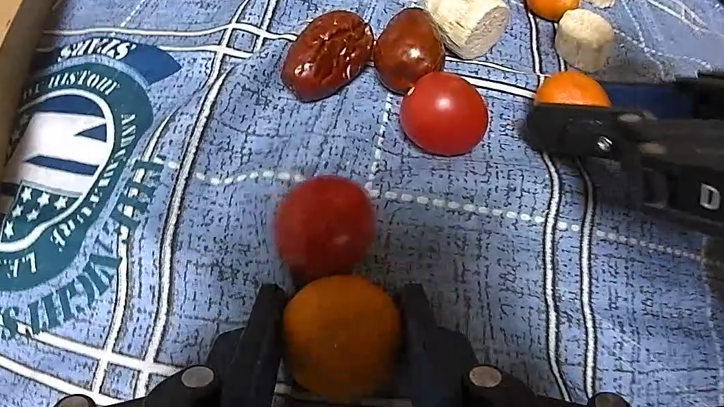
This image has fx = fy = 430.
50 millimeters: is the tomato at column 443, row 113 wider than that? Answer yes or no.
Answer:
No.
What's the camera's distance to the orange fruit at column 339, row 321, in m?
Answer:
0.102 meters, roughly.
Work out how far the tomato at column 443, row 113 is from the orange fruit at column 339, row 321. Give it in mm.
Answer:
I get 80 millimeters.
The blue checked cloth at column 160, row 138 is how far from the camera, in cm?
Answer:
Its depth is about 14.6 centimeters.
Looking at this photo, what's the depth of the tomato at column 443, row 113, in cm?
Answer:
It's roughly 14.2 centimeters from the lens.
